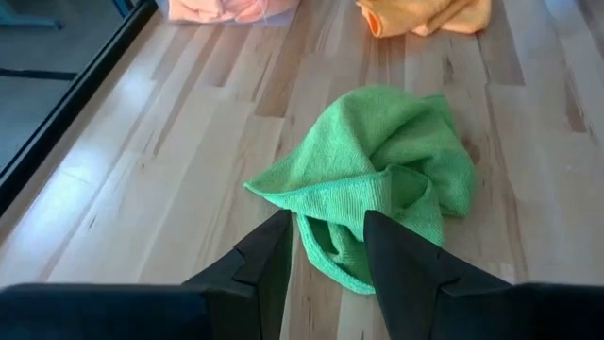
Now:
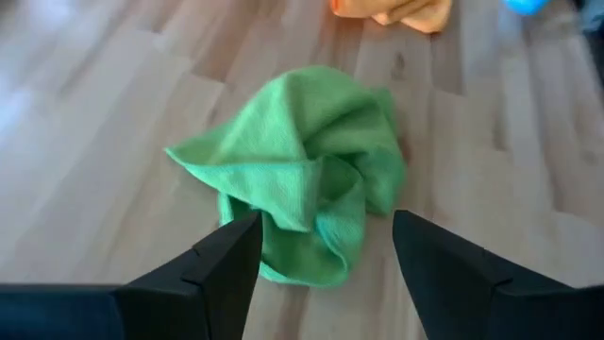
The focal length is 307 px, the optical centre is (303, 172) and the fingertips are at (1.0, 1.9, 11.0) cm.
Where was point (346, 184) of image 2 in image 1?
[417, 190]
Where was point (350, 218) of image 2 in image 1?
[427, 223]
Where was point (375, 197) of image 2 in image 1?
[448, 199]
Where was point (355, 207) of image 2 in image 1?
[430, 211]
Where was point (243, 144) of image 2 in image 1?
[312, 168]
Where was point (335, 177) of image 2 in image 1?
[405, 184]
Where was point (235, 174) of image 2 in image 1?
[309, 196]
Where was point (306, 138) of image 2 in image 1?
[370, 152]
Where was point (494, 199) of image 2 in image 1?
[586, 184]
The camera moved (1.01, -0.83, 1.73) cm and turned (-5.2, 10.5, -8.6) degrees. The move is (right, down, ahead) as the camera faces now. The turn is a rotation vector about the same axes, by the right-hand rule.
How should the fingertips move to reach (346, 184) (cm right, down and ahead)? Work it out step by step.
In image 1: (417, 190)
Lens distortion: small
Without the rotation = (417, 190) rotated by (5.2, -10.5, 8.6) degrees = (355, 174)
Parallax in y = 174 - 184 = -10 px
Pixels from centre = 174 - 172 = 2 px
Depth = (focal length * move down - pixels from centre * move ahead) / parallax = (307 * (-0.83) - 2 * 1.73) / (-10) = (-254.81 - 3.46) / (-10) = -258.27 / (-10) = 25.8 cm
Right of the camera = (x - centre x) * depth / focal length = (346 - 303) * 25.8 / 307 = 3.6 cm
Down from the camera = (y - centre y) * depth / focal length = (184 - 172) * 25.8 / 307 = 1.0 cm
Offset = (right, down, depth) - fingertips = (3.6, 1.0, 25.8) - (1.0, 1.9, 11.0) = (2.6, -0.9, 14.8) cm
Is that point where the fingertips would close? no
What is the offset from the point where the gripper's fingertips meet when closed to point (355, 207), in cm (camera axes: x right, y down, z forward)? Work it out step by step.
In image 1: (430, 211)
Lens distortion: small
Without the rotation = (430, 211) rotated by (5.2, -10.5, 8.6) degrees = (363, 195)
Parallax in y = 195 - 207 = -12 px
Pixels from centre = 195 - 172 = 23 px
Depth = (focal length * move down - pixels from centre * move ahead) / parallax = (307 * (-0.83) - 23 * 1.73) / (-12) = (-254.81 - 39.79) / (-12) = -294.6 / (-12) = 24.6 cm
Right of the camera = (x - centre x) * depth / focal length = (355 - 303) * 24.6 / 307 = 4.2 cm
Down from the camera = (y - centre y) * depth / focal length = (207 - 172) * 24.6 / 307 = 2.8 cm
Offset = (right, down, depth) - fingertips = (4.2, 2.8, 24.6) - (1.0, 1.9, 11.0) = (3.2, 0.9, 13.6) cm
Is that point where the fingertips would close? no
